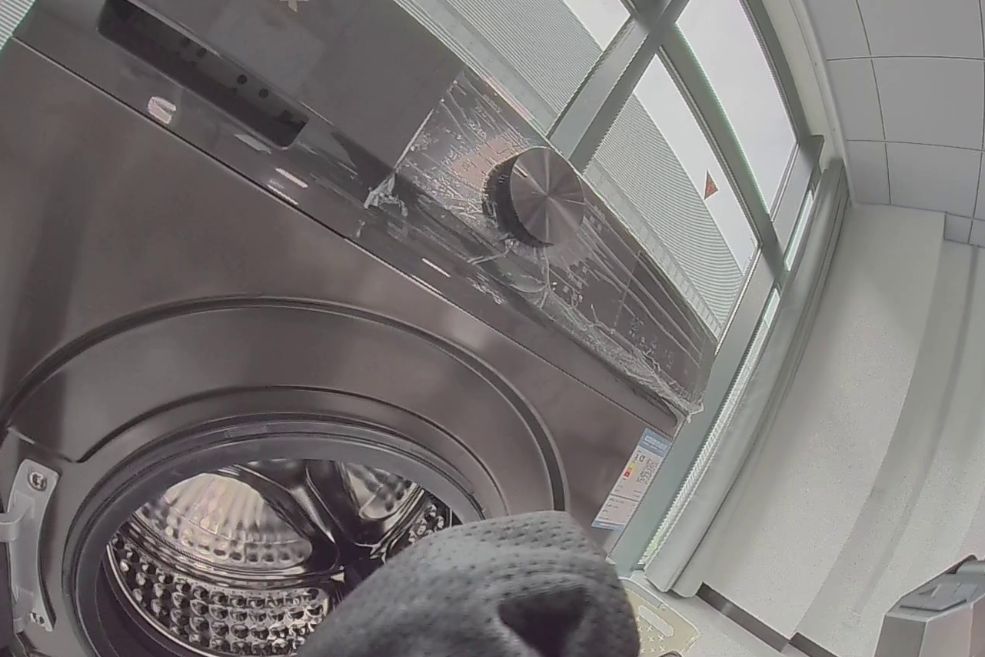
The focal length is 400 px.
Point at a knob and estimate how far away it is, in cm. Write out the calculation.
Position in the image: (534, 194)
Endpoints: (503, 162), (575, 234)
Size in the image = √((575 - 503)² + (234 - 162)²) = 102 px
True size ≈ 6.0 cm
Distance from the camera = focal length · true size / size in the image = 400 · 6.0 / 102 = 23.5 cm
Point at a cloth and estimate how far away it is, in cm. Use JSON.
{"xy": [493, 625], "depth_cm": 8.0}
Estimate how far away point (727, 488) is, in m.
1.98
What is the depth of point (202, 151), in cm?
13.2
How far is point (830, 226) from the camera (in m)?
2.09
